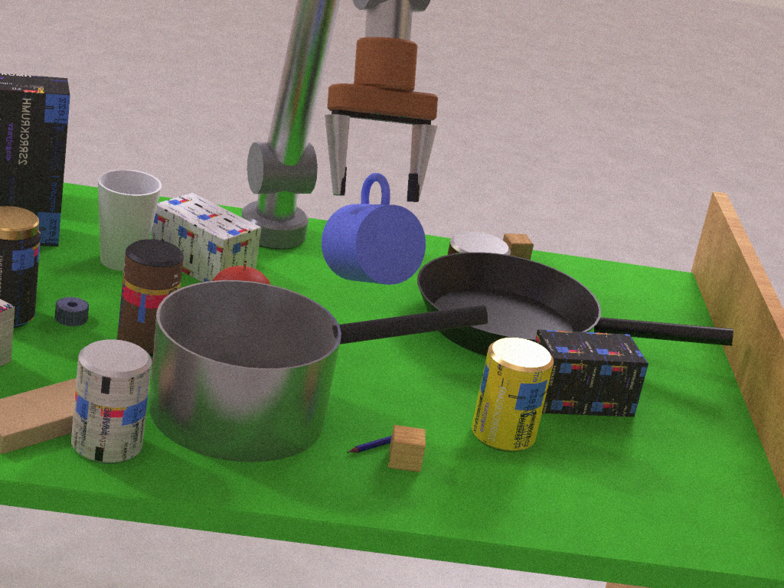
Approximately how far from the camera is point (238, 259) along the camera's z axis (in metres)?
2.066

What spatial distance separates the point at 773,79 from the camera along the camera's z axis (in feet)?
18.663

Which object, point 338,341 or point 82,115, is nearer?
point 338,341

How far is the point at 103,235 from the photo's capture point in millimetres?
2049

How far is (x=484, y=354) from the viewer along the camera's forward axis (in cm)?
201.9

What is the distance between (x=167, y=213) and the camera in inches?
81.83

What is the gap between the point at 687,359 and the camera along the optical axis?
2.100m

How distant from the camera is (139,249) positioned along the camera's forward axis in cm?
185.0

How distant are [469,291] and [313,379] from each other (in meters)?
0.503

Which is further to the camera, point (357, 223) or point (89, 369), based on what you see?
point (357, 223)

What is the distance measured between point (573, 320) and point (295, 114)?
45.1cm

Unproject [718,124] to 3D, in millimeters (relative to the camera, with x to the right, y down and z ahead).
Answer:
(1035, -537, 5149)

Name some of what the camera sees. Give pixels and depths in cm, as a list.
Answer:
- pot [258, 338]: 186.7 cm
- cube [519, 245]: 226.3 cm

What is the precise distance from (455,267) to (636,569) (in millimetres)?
609

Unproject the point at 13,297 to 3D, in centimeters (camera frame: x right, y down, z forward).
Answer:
(-43.5, 0.4, 186.5)

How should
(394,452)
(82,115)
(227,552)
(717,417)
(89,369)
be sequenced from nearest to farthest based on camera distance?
(89,369), (394,452), (717,417), (227,552), (82,115)

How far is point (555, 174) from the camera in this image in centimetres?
453.2

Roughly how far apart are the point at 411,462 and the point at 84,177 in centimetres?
242.5
